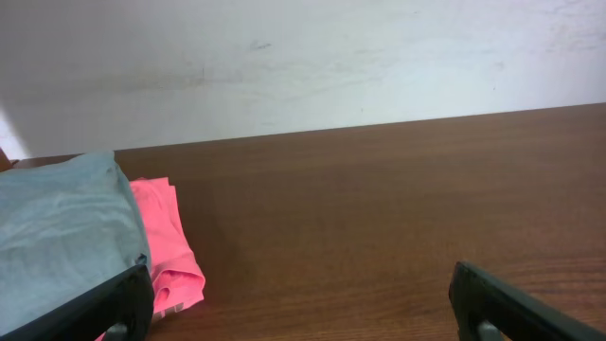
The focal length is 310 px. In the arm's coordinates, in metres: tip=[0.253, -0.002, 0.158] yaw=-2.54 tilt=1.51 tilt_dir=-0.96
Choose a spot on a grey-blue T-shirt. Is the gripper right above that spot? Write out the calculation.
Grey-blue T-shirt: pixel (56, 237)
Going straight down, the gripper lands: below the picture
Error right in the picture: about -0.203 m
Error up in the picture: about 0.116 m
Picture right, in the arm's axes = (cos(yaw), sin(yaw)) = (cos(-2.54), sin(-2.54)) = (-0.824, -0.566)
Picture up, in the arm's axes = (-sin(yaw), cos(yaw)) = (0.566, -0.824)
Move = error right * picture right + error up * picture up = -0.203 * (-0.824, -0.566) + 0.116 * (0.566, -0.824) = (0.233, 0.019) m
Goal = tip + move = (0.253, -0.002) + (0.233, 0.019) = (0.486, 0.017) m
Distance to move = sqrt(0.233^2 + 0.019^2) = 0.234 m
Lined up (within 0.02 m)? 0.234 >= 0.02, so no
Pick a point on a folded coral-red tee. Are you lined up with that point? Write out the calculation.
Folded coral-red tee: pixel (165, 246)
Going straight down, the gripper lands: below the picture
Error right in the picture: about -0.145 m
Error up in the picture: about 0.156 m
Picture right, in the arm's axes = (cos(yaw), sin(yaw)) = (cos(-2.54), sin(-2.54)) = (-0.824, -0.566)
Picture up, in the arm's axes = (-sin(yaw), cos(yaw)) = (0.566, -0.824)
Move = error right * picture right + error up * picture up = -0.145 * (-0.824, -0.566) + 0.156 * (0.566, -0.824) = (0.208, -0.046) m
Goal = tip + move = (0.253, -0.002) + (0.208, -0.046) = (0.461, -0.048) m
Distance to move = sqrt(0.208^2 + (-0.046)^2) = 0.213 m
Lined up (within 0.02 m)? 0.213 >= 0.02, so no
